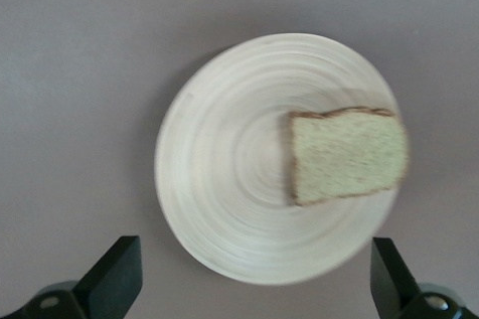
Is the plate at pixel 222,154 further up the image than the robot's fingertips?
Yes.

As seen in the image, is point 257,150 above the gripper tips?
Yes.

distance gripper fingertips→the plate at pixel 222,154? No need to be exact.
Approx. 30 centimetres.

